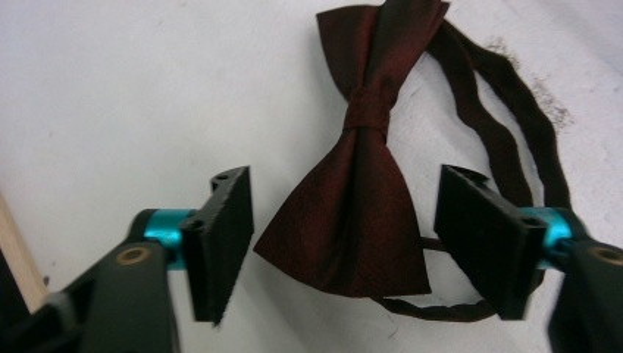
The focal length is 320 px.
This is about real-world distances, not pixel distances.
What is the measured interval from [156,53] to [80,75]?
37mm

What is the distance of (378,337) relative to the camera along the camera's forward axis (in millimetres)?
118

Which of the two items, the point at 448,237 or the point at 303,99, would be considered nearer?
the point at 448,237

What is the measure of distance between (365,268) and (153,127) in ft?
0.364

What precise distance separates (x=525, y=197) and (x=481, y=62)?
0.059 m

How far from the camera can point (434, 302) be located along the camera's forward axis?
4.77 inches

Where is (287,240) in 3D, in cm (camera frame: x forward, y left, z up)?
(8.7, 0.7, -1.8)

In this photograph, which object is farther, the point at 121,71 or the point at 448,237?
the point at 121,71

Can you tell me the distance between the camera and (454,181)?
0.090 m

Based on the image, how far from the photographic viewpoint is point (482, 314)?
0.116 m

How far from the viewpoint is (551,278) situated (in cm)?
10.9

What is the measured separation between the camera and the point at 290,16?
0.501ft

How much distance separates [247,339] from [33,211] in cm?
10.4

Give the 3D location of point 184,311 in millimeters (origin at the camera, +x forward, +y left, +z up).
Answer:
(116, 46, -49)

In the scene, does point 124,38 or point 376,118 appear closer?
point 376,118

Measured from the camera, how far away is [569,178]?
0.130 meters

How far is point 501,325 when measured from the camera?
11.7cm
